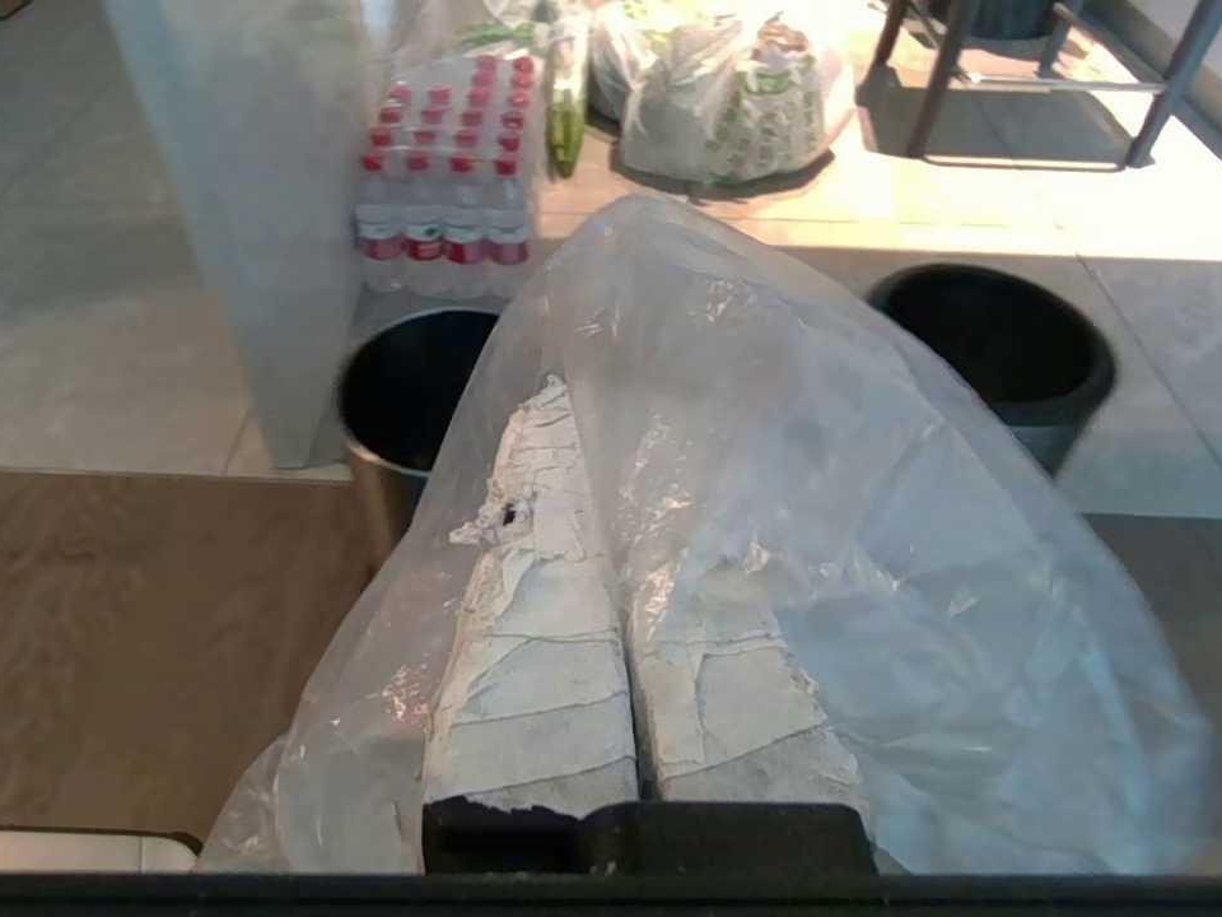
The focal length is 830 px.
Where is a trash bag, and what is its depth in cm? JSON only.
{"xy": [741, 106], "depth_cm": 132.1}
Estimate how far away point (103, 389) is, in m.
1.111
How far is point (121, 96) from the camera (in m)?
1.719
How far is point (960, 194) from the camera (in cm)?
144.2
